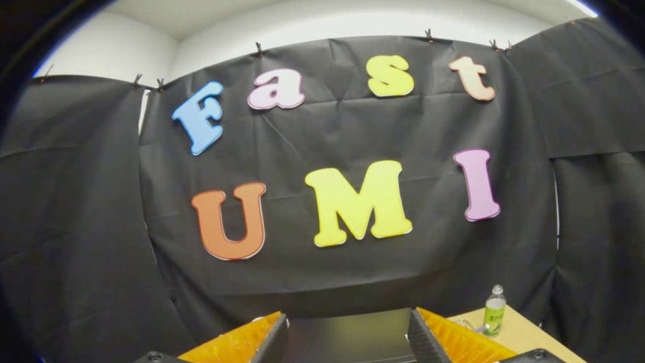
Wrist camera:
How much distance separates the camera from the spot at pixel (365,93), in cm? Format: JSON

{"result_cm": 86.9}

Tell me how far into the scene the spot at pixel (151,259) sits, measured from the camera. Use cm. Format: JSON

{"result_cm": 75.6}

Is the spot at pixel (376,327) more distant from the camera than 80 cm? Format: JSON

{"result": false}

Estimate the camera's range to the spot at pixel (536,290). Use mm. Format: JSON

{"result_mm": 646}

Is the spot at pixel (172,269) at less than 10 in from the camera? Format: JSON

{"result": false}

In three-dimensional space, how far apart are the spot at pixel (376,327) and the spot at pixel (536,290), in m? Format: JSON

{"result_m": 0.885}

